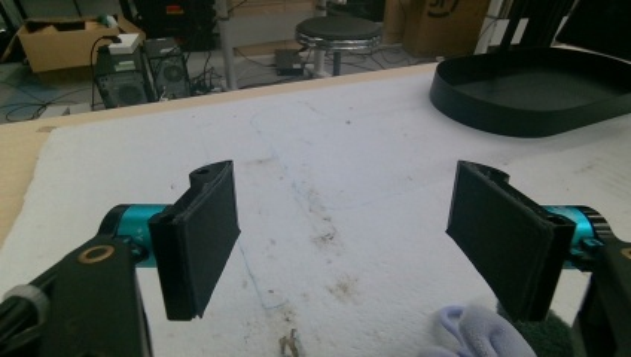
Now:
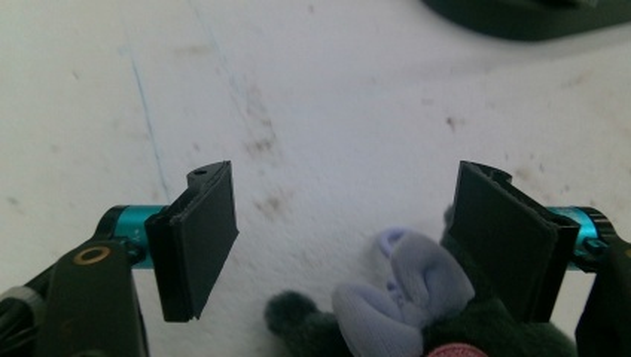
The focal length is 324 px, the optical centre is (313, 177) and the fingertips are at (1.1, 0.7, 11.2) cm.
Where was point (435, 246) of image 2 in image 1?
[494, 317]
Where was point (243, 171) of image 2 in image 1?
[313, 260]
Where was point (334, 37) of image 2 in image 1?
[370, 144]
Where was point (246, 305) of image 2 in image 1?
out of view
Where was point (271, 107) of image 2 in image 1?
[329, 206]
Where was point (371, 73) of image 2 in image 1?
[406, 172]
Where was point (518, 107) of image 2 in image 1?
[540, 193]
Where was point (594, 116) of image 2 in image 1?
[613, 197]
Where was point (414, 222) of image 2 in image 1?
[467, 300]
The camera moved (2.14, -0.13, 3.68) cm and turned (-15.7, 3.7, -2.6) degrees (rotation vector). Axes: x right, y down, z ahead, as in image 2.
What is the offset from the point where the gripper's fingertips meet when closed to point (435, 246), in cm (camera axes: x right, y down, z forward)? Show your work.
Same point in image 1: (494, 317)
Lens distortion: small, but the point shifts too little to triangulate reliably
Estimated depth ~ 9.1 cm
Right of the camera = (x - centre x) * depth / focal length = (435 - 313) * 9.1 / 324 = 3.4 cm
Down from the camera = (y - centre y) * depth / focal length = (246 - 177) * 9.1 / 324 = 1.9 cm
Offset = (right, down, depth) - fingertips = (3.4, 1.9, 9.1) - (1.1, 0.7, 11.2) = (2.3, 1.2, -2.1) cm
If I closed now, would that point be between the fingertips? maybe
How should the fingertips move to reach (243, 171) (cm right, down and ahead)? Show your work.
Same point in image 1: (313, 260)
Lens distortion: small
With the camera's turn undone = (313, 260) rotated by (15.7, -3.7, 2.6) degrees = (291, 169)
Disparity in x = 291 - 243 = 48 px
Pixels from centre = 291 - 313 = -22 px
Depth = (focal length * move right - pixels from centre * move ahead) / disparity = (324 * 2.14 - (-22) * 3.68) / 48 = (693.36 - (-80.96)) / 48 = 774.32 / 48 = 16.1 cm
Right of the camera = (x - centre x) * depth / focal length = (243 - 313) * 16.1 / 324 = -3.5 cm
Down from the camera = (y - centre y) * depth / focal length = (171 - 177) * 16.1 / 324 = -0.3 cm
Offset = (right, down, depth) - fingertips = (-3.5, -0.3, 16.1) - (1.1, 0.7, 11.2) = (-4.6, -1.0, 4.9) cm
If I closed now, would that point be between the fingertips? no
